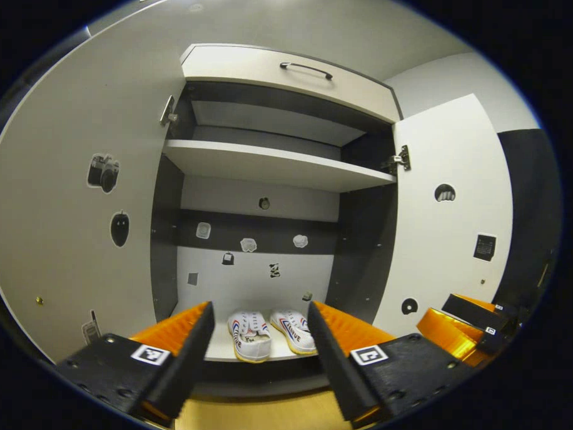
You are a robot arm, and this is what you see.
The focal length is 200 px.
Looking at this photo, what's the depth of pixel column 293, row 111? about 16 in
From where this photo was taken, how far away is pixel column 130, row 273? about 7 in
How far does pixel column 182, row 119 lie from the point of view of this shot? about 13 in
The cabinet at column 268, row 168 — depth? about 16 in
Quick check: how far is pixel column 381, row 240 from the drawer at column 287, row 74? about 18 in
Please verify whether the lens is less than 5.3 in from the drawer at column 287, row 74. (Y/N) N
